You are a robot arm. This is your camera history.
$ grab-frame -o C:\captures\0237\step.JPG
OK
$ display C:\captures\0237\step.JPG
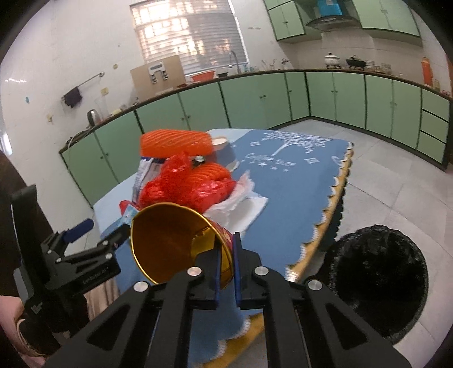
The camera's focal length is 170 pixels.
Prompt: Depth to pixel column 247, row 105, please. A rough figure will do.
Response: 1.8 metres or so.

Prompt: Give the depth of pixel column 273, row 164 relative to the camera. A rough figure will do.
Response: Roughly 0.4 metres.

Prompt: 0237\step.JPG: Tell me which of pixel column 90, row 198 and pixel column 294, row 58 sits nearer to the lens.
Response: Pixel column 90, row 198.

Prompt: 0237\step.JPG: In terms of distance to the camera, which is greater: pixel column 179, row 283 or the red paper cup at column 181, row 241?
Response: Probably the red paper cup at column 181, row 241.

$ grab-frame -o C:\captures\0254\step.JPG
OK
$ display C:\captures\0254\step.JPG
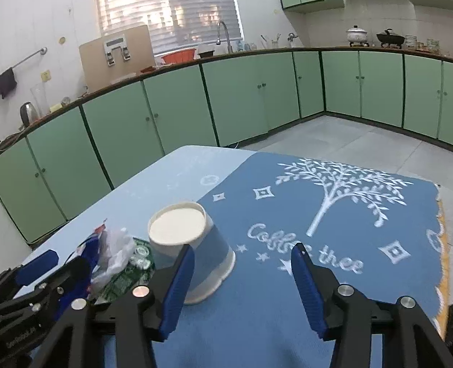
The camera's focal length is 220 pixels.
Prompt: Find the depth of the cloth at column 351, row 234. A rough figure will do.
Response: The depth is 0.2 metres.

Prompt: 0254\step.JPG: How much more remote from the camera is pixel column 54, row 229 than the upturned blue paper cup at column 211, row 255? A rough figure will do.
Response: That's about 1.1 metres.

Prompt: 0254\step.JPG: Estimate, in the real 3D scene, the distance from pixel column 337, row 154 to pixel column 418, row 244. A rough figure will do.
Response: Roughly 1.4 metres in a straight line.

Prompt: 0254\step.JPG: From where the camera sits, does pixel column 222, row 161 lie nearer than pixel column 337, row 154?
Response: Yes

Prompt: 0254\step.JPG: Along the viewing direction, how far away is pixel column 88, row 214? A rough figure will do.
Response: I'd estimate 0.4 metres.

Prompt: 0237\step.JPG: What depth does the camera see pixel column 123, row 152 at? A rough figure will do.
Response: Its depth is about 1.4 metres.

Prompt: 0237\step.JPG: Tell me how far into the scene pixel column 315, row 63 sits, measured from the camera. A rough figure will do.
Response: It's about 2.0 metres away.

